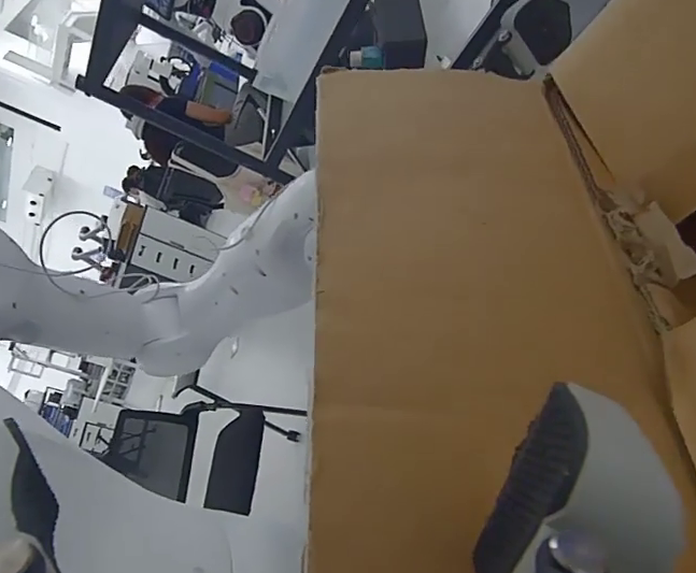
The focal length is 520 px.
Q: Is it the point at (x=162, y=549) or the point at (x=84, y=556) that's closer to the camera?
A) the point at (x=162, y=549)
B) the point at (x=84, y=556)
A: B)
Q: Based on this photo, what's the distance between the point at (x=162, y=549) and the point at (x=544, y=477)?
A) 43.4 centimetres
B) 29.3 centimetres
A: A)
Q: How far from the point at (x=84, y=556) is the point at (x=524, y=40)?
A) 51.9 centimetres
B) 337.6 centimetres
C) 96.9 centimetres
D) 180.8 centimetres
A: A)
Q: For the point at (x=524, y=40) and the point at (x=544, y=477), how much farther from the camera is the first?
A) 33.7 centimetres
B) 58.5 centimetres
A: A)
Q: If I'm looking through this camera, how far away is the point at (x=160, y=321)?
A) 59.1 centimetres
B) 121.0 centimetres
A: A)
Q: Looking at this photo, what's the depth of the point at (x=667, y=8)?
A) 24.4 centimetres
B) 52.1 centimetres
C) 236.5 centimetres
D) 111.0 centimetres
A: A)
